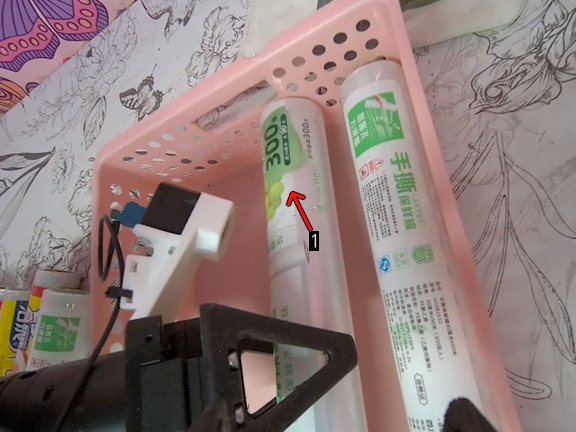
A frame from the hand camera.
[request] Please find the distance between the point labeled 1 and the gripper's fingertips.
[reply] Roughly 14.3 centimetres
